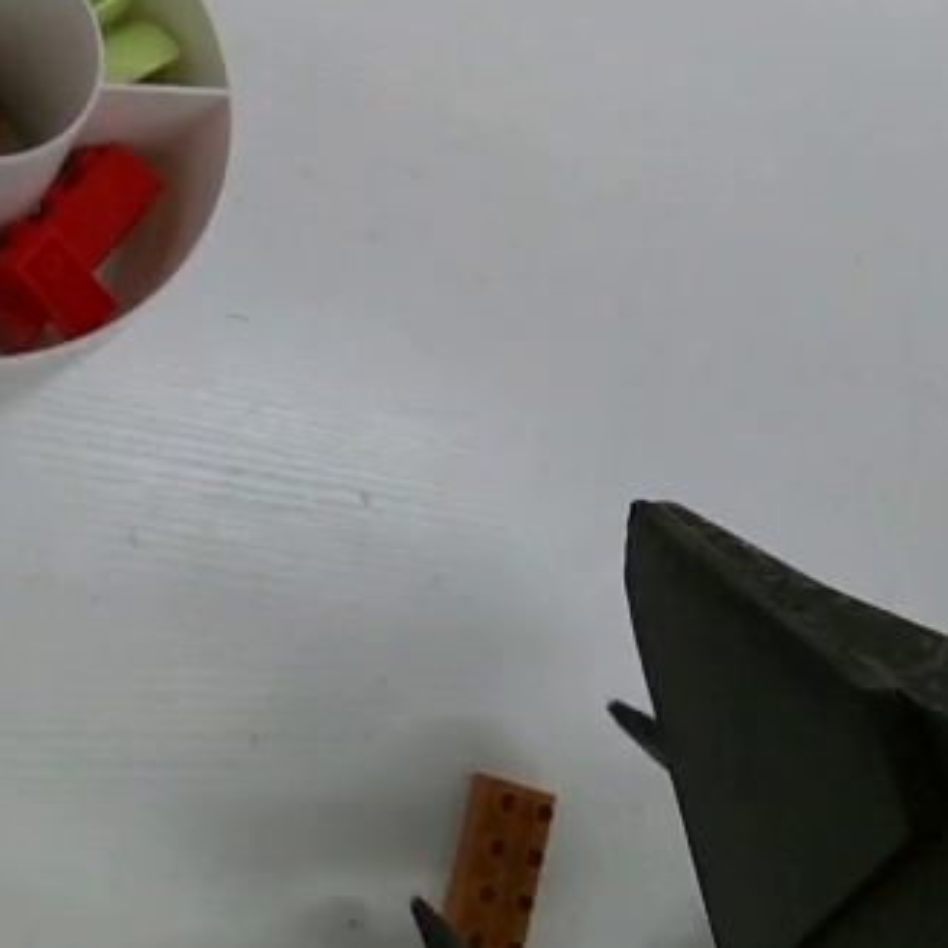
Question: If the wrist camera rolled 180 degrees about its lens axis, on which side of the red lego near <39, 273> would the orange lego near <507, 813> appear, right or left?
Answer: left

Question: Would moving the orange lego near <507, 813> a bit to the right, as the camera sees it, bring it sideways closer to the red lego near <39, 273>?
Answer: no

